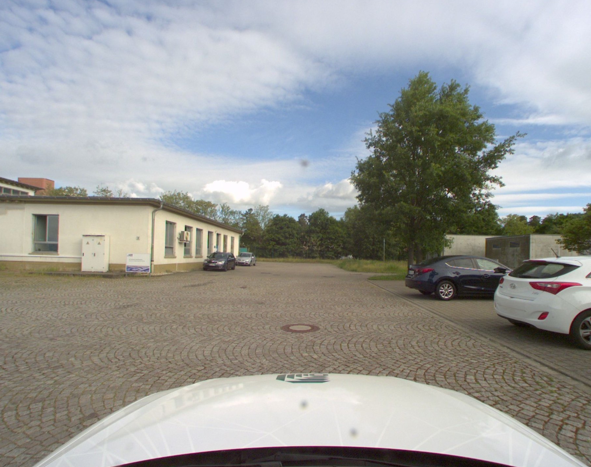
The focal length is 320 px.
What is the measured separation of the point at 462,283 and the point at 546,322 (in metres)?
5.14

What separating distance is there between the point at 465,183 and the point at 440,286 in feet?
31.9

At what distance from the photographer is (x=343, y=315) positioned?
294 inches

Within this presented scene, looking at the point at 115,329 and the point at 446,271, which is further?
the point at 446,271

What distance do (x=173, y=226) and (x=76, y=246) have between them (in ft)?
18.4

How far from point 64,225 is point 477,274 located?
68.5 feet

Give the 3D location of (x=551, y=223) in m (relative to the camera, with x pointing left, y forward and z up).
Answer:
(-53.48, 66.37, 1.98)

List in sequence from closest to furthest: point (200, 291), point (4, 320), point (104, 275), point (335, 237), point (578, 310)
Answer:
point (578, 310), point (4, 320), point (200, 291), point (104, 275), point (335, 237)

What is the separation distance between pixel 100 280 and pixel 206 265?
8.97 m

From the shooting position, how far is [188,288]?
492 inches

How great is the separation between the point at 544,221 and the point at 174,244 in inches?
3106

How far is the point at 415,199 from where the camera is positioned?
63.1 feet

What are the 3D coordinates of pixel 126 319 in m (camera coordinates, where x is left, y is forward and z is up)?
(3.77, 7.01, -1.90)

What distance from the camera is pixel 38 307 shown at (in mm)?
8153

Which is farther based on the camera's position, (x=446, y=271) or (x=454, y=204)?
(x=454, y=204)

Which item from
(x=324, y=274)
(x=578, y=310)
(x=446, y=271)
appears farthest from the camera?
(x=324, y=274)

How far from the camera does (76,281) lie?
46.4ft

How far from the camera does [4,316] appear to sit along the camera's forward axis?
7.01m

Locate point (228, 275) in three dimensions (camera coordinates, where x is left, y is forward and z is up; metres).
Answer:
(4.19, 19.79, -2.62)

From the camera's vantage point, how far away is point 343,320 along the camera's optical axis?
686 centimetres

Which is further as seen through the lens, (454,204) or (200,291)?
(454,204)

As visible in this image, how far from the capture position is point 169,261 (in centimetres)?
2077

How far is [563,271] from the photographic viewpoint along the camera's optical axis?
5.15 metres
